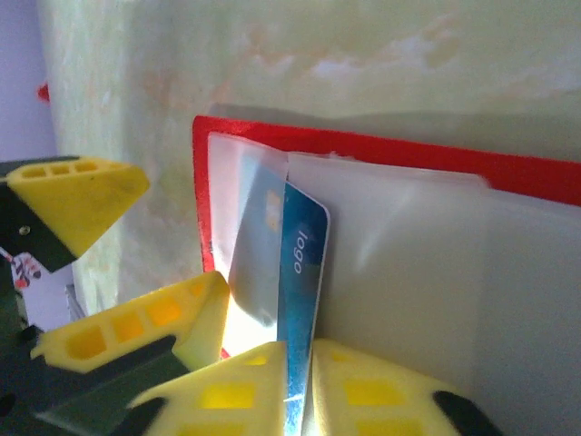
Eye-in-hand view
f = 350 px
1. Which is the far one, point (471, 323) or point (27, 207)?
Point (27, 207).
2. Taking depth into account, what's the distance between point (230, 117) and the blue card seen at (304, 254)?
Approx. 6.6 centimetres.
3. How much depth separates the open red card holder seen at (408, 156) from the blue card seen at (304, 254)?
Approx. 2.5 centimetres.
4. Report the point-to-point distance between point (324, 202) and the open red card holder seen at (408, 156).
Approx. 2.6 centimetres.
